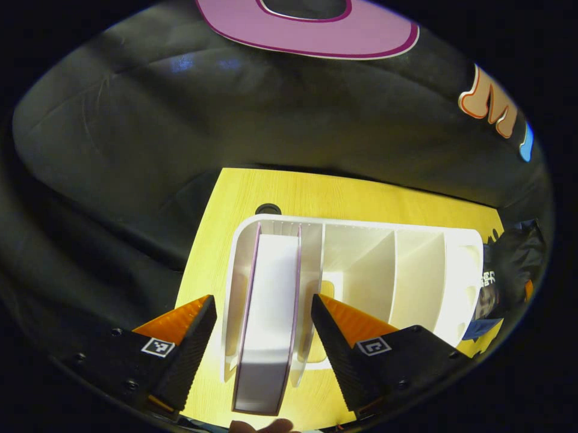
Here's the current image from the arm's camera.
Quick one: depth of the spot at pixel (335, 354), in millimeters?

It's roughly 79 millimeters from the lens.

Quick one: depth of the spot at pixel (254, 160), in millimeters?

It's roughly 387 millimeters from the lens.

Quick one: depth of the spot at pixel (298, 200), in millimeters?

It's roughly 413 millimeters from the lens.

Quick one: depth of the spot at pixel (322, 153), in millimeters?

It's roughly 358 millimeters from the lens.

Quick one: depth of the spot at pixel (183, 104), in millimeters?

It's roughly 228 millimeters from the lens.

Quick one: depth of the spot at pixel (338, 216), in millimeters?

It's roughly 405 millimeters from the lens.

